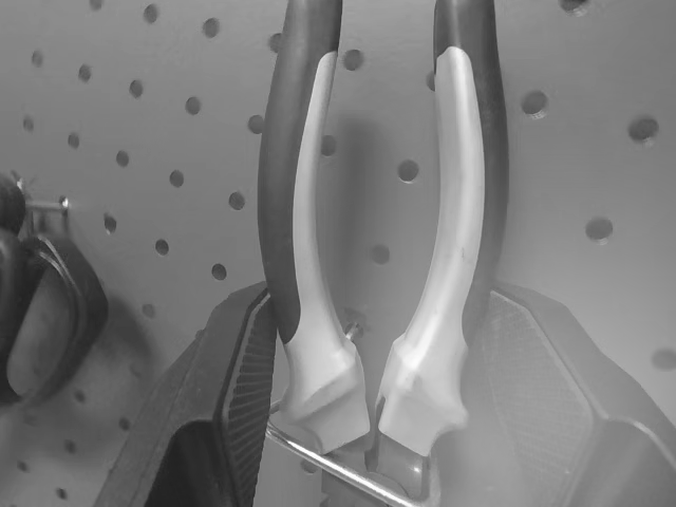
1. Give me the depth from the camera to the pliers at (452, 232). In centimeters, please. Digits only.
7.9
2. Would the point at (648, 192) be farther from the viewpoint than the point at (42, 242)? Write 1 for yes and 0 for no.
0
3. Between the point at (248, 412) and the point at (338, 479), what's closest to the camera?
point at (248, 412)
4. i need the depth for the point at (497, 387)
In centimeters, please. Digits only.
8.7
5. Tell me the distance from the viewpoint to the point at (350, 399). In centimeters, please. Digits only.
8.8
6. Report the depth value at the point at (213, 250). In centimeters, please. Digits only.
12.8
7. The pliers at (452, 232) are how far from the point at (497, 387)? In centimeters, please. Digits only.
3.5
